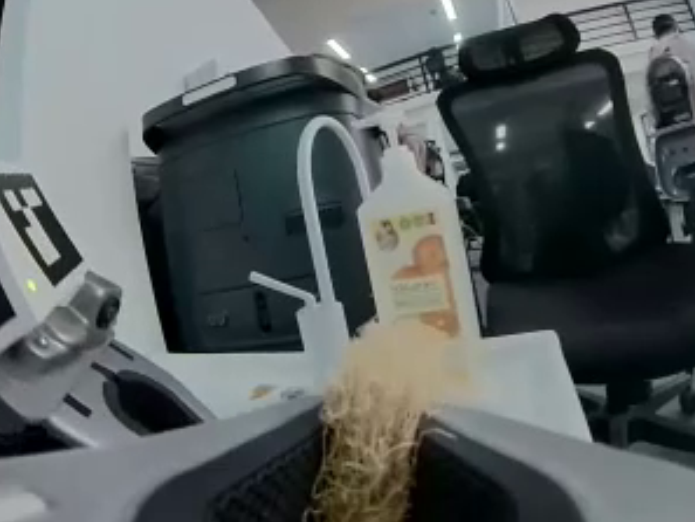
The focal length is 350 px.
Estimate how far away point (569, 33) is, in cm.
85.7
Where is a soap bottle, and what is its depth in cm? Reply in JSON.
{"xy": [408, 221], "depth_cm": 33.9}
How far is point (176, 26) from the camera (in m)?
2.035
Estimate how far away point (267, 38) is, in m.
3.094
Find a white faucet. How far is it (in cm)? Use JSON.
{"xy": [324, 326], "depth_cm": 39.0}
